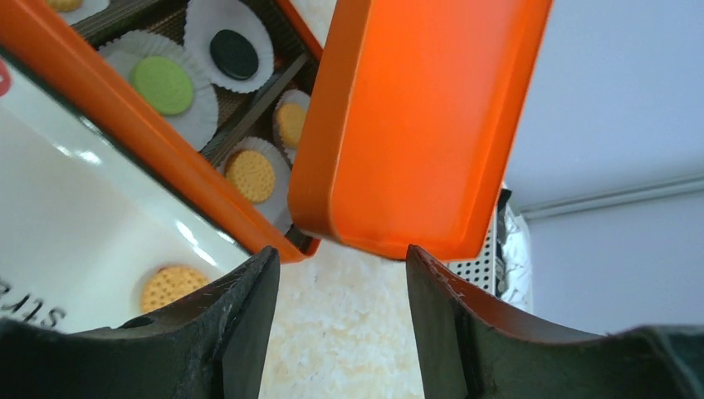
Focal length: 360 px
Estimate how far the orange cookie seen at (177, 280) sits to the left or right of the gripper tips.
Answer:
11.8 cm left
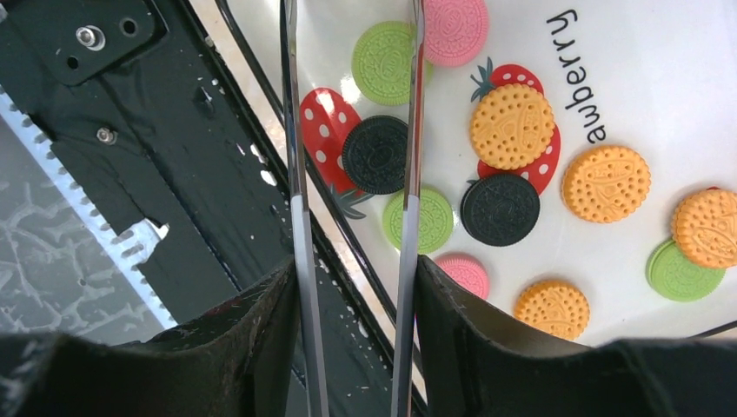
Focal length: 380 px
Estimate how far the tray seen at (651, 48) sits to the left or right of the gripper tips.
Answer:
16.3 cm right
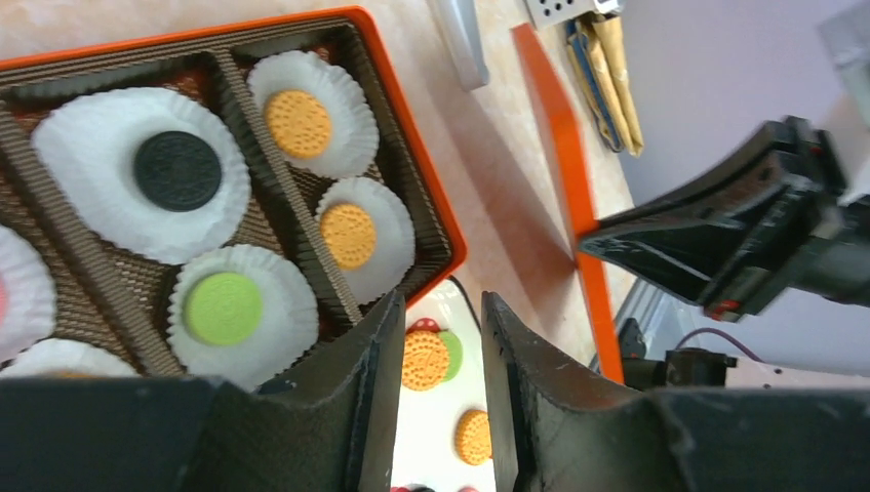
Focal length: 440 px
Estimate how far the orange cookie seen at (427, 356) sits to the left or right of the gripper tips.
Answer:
1.3 cm left
